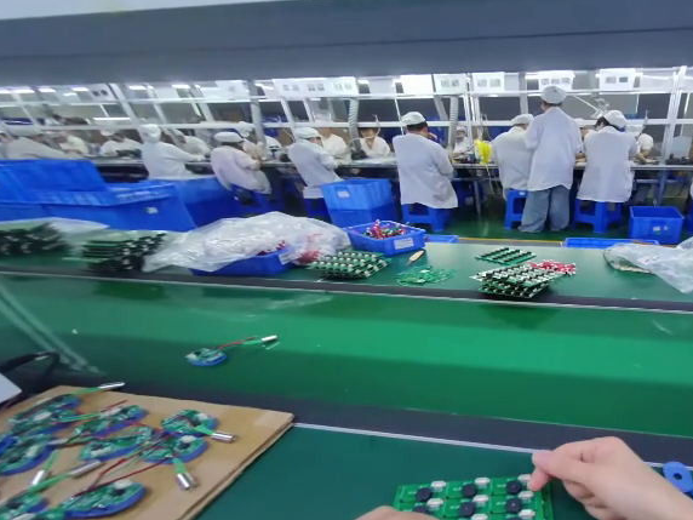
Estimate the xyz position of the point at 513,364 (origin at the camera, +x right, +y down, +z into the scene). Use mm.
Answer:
(196, 181, 458)

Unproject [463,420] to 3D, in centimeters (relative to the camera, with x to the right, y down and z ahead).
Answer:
(10.4, 21.8, 37.1)

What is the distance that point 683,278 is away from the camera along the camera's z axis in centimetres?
53.8

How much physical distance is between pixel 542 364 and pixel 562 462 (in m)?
0.23

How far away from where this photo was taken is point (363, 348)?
615 mm

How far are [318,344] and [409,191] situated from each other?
319.4cm

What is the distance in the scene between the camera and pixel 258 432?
0.45 meters

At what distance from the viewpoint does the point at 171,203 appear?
3.59 metres

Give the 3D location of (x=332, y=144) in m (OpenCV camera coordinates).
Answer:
(-0.122, -1.883, 5.565)

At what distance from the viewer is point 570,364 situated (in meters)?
0.42

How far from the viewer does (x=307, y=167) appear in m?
4.58

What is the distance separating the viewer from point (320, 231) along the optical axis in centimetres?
110.4

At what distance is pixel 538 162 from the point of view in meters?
2.85

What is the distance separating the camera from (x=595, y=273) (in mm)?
694

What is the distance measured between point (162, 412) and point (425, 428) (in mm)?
286
